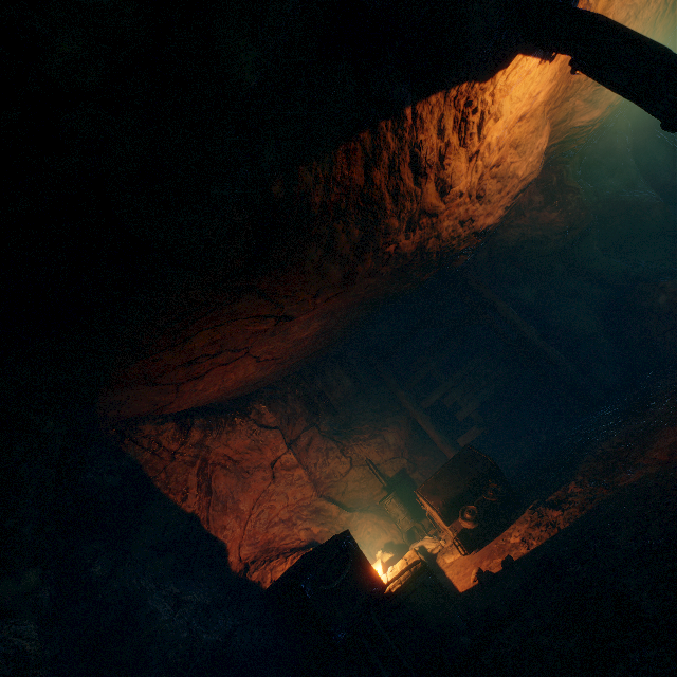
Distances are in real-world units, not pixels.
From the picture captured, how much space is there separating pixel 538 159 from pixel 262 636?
33.5ft

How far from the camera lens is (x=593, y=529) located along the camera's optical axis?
13.3 feet

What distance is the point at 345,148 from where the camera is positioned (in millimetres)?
3520

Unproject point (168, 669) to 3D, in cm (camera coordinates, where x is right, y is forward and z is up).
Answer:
(-233, 465, -454)

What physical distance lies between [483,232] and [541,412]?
17.2 feet

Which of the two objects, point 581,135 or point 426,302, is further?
point 426,302

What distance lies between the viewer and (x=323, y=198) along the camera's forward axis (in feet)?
12.0

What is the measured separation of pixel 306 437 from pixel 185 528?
3.73 metres

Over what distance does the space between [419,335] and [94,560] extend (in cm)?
919

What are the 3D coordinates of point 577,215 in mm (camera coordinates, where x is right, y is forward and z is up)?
(5841, 8289, 3018)

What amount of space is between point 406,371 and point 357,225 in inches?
282

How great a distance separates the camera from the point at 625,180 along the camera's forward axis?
391 inches

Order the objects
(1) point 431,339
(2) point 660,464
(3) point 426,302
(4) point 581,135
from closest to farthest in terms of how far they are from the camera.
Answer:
1. (2) point 660,464
2. (4) point 581,135
3. (3) point 426,302
4. (1) point 431,339

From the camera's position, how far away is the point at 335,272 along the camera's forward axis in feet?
15.5

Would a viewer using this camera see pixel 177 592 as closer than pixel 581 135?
Yes

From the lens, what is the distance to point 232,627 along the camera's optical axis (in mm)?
5871

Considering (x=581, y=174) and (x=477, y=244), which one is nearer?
(x=477, y=244)

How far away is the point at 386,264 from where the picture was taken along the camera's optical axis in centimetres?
539

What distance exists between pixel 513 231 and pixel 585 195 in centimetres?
238

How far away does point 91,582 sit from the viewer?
520 centimetres

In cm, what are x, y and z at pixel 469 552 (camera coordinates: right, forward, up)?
(224, 580, -367)

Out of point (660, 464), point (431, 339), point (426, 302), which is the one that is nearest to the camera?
point (660, 464)

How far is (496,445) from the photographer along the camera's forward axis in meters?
10.1
